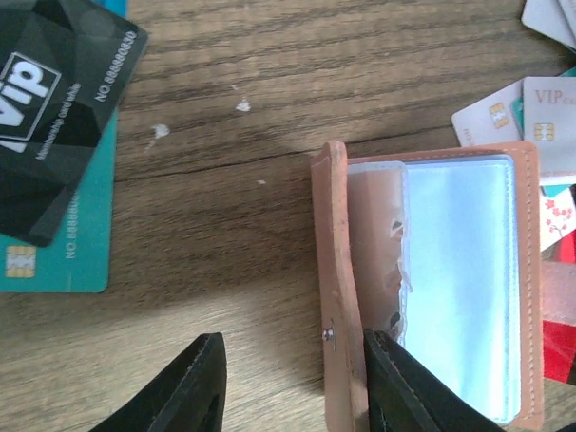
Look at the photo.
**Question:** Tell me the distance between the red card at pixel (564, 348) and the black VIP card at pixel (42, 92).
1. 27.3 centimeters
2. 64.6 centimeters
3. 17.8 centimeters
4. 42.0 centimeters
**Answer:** 1. 27.3 centimeters

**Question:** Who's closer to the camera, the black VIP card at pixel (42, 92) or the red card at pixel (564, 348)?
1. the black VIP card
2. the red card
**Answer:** 1. the black VIP card

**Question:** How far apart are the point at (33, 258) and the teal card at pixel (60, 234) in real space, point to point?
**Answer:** 1.2 centimeters

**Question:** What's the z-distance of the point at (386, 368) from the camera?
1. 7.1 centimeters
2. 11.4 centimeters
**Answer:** 1. 7.1 centimeters

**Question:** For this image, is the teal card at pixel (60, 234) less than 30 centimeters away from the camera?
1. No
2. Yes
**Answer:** 2. Yes

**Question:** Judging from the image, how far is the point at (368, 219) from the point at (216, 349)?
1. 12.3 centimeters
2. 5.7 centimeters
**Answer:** 2. 5.7 centimeters

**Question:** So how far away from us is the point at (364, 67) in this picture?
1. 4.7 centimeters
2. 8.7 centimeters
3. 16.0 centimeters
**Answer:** 3. 16.0 centimeters

